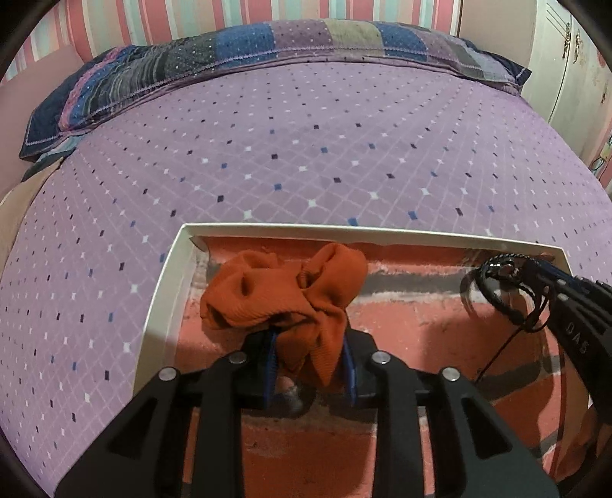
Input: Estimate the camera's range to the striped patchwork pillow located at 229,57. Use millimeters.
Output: About 456 mm
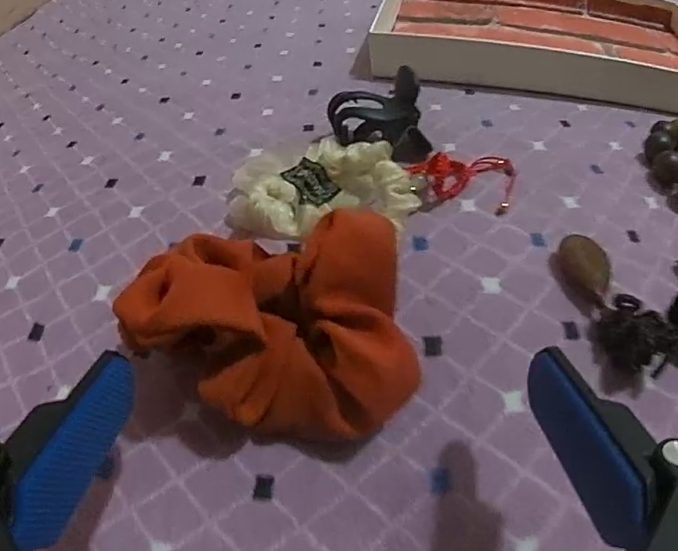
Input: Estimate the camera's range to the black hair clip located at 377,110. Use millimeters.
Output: About 221 mm
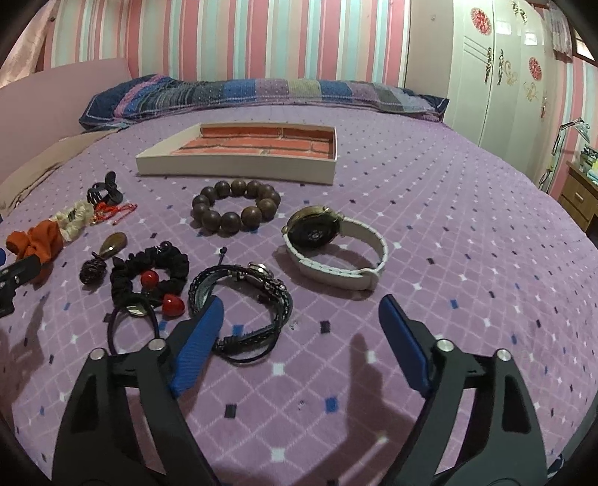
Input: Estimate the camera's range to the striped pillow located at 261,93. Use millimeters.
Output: About 959 mm
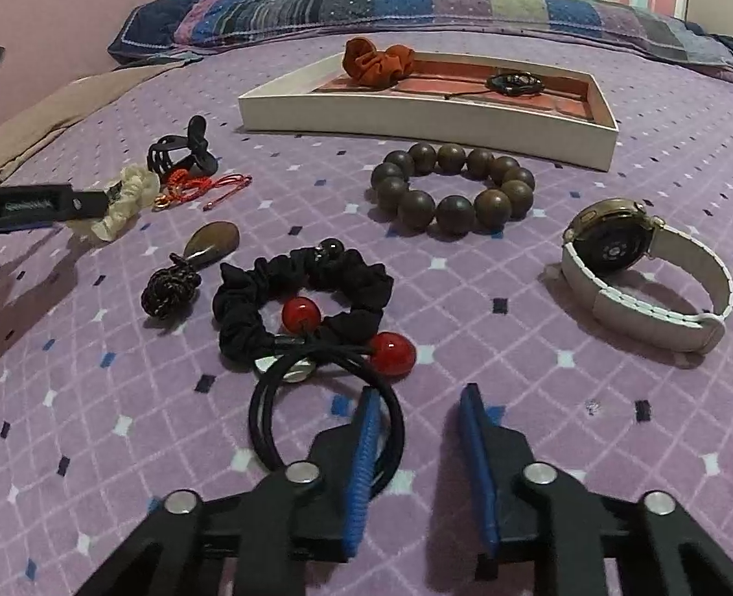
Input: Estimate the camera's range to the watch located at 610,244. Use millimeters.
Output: About 151 mm
